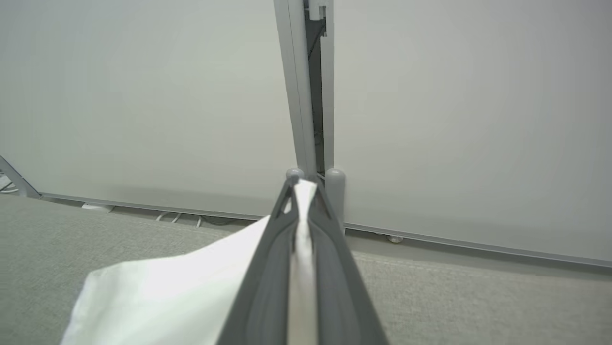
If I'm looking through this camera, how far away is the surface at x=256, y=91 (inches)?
15.0 in from the camera.
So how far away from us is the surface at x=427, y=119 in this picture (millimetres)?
Around 355 mm.
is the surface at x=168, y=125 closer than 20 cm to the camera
No
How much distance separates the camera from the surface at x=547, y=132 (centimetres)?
Somewhere near 32.9 cm.
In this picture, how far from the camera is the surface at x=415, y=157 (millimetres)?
400 mm or so.
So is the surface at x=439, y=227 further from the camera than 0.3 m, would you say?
Yes
